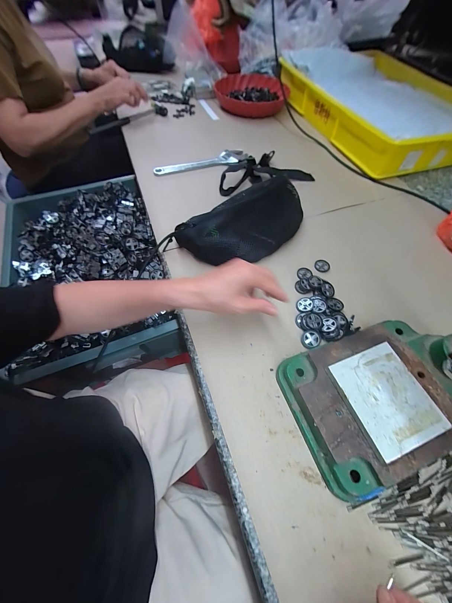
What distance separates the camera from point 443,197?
0.563 m

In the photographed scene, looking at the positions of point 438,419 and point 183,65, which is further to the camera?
point 183,65

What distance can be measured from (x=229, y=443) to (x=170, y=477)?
9.12 inches

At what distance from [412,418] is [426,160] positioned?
2.134 ft

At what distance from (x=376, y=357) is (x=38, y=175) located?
1.050 meters

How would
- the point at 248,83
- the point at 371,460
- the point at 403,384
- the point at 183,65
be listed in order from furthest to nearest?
the point at 183,65 > the point at 248,83 > the point at 403,384 > the point at 371,460

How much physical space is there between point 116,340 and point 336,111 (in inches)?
31.29

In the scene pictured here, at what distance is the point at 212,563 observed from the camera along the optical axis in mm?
360

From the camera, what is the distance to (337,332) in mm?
352

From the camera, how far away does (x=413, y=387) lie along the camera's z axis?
0.278m

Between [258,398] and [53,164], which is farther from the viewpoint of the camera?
[53,164]

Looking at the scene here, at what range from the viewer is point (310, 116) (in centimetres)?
73.5

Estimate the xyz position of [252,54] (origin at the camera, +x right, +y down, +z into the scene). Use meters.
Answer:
(0.101, -0.950, 0.898)

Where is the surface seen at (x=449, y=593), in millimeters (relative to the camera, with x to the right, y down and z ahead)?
(217, 284, 227)

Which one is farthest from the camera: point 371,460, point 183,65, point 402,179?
point 183,65

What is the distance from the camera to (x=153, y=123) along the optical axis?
0.727 metres

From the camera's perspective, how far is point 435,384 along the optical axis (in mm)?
294

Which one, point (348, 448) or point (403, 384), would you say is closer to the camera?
point (348, 448)

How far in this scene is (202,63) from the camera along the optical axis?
860 mm

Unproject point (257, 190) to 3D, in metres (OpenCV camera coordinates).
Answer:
(0.057, -0.203, 0.428)

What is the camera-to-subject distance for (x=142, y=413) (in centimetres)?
42.1

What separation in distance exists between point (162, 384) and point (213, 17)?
1.407m

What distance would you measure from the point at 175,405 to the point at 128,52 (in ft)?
4.285
